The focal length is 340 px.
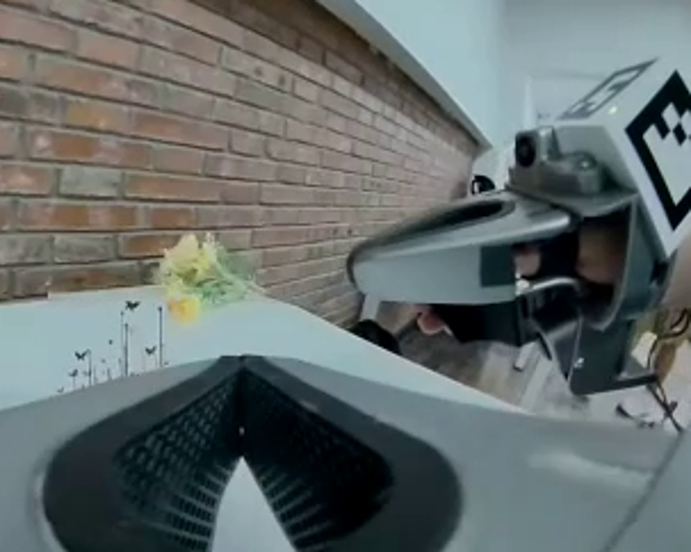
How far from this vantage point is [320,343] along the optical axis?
0.528 m

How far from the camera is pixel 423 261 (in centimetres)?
14.3

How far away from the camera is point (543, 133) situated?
17.8 cm

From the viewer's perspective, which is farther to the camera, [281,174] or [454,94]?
[454,94]

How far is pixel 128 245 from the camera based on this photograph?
0.571 metres

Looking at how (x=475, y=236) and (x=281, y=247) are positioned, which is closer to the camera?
(x=475, y=236)

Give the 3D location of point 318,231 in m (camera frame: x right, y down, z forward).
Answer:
(-0.086, -0.143, 1.124)

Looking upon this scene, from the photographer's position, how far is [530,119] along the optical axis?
107.52 inches

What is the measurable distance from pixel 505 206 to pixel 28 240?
24.54 inches

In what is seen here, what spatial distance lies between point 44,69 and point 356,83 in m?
0.943

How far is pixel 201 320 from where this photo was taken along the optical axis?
0.490 m

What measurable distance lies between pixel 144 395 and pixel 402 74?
1527mm

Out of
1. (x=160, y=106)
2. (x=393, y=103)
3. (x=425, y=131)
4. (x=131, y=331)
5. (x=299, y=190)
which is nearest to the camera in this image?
(x=131, y=331)

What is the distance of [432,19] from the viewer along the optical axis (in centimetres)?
112.2

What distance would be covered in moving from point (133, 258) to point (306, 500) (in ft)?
2.112

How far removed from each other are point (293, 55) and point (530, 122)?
270.3 cm

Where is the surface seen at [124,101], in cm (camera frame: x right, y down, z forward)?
(-37.3, -29.2, 45.5)

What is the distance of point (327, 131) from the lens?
98.7 cm

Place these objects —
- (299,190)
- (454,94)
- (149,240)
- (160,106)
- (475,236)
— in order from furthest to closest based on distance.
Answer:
(454,94), (299,190), (149,240), (160,106), (475,236)

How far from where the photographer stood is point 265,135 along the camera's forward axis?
2.552ft

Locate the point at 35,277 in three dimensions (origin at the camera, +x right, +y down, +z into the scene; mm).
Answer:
(-505, 31, 434)

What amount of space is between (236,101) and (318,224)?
518 millimetres

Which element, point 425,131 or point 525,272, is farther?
point 425,131
